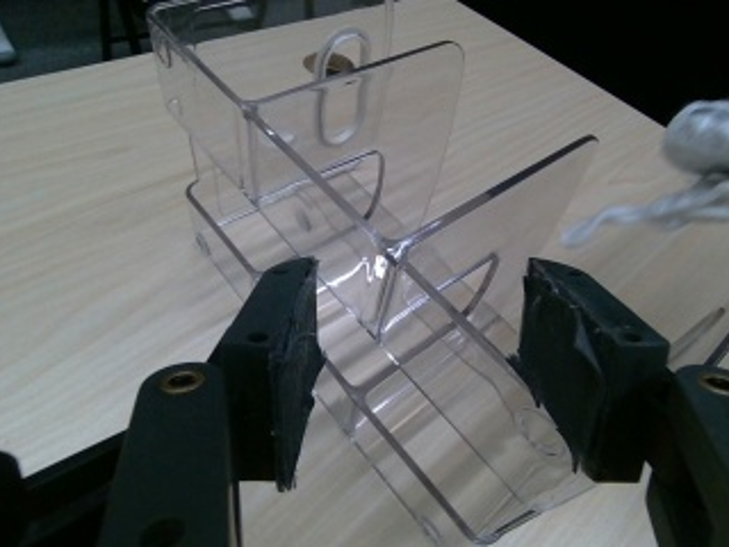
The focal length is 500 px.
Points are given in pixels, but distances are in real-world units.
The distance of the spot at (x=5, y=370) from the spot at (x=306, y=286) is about 22.9 cm.
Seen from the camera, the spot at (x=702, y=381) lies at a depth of 6.6 cm.
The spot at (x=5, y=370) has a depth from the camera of 24.8 cm.
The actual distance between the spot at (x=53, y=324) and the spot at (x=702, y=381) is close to 29.2 cm.
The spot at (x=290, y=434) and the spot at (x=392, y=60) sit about 17.3 cm from each other.
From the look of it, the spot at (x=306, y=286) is 9.7 cm from the camera.
